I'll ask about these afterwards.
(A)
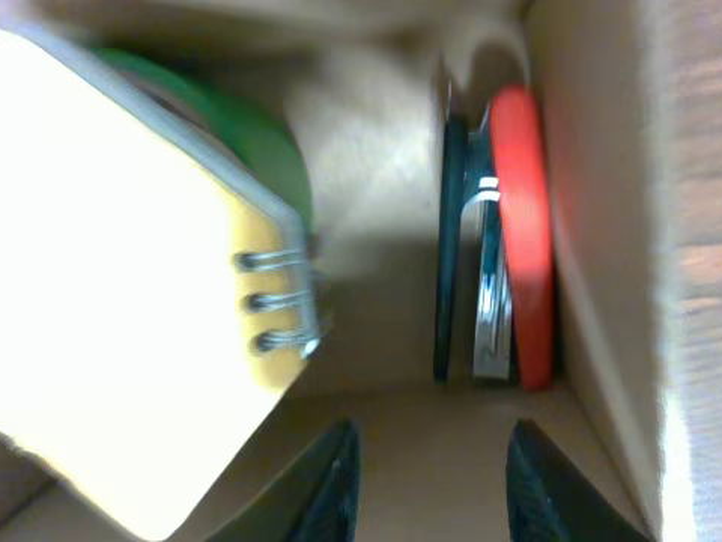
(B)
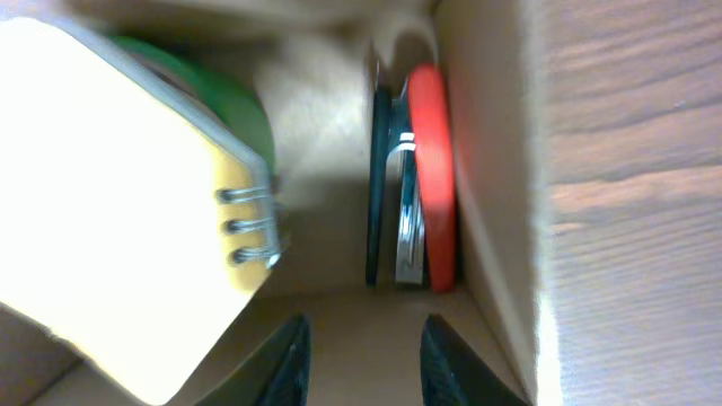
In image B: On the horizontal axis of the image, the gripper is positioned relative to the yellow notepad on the right.
